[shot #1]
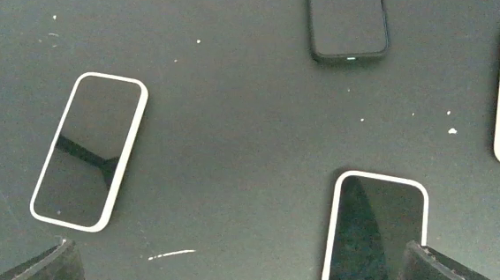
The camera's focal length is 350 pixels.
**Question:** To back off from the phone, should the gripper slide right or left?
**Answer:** Right

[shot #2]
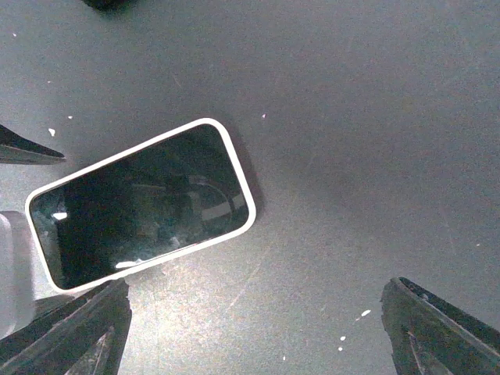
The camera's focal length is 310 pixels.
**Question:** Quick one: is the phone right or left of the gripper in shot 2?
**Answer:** Left

